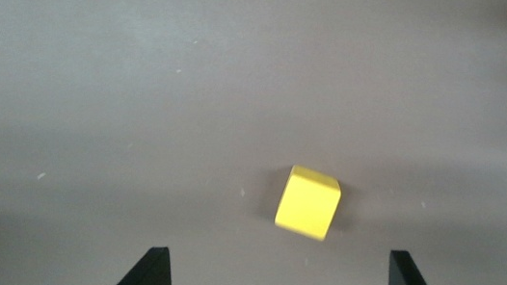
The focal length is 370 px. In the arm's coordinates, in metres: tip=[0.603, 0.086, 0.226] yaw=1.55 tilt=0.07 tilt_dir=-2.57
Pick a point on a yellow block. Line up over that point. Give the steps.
Yellow block: pixel (307, 202)
Going straight down, the gripper lands at: (302, 176)
Offset right in the picture ≈ 0.004 m
Offset up in the picture ≈ -0.023 m
Picture right, in the arm's axes = (cos(yaw), sin(yaw)) = (cos(1.55), sin(1.55)) = (0.021, 1.000)
Picture up, in the arm's axes = (-sin(yaw), cos(yaw)) = (-1.000, 0.021)
Move = offset right × picture right + offset up × picture up = 0.004 × (0.021, 1.000) + (-0.023) × (-1.000, 0.021) = (0.023, 0.004) m
Goal = tip + move = (0.603, 0.086) + (0.023, 0.004) = (0.626, 0.090) m
Distance to move = √(0.023² + 0.004²) = 0.023 m
Already lined up (within 0.02 m)? 0.023 ≥ 0.02, so no
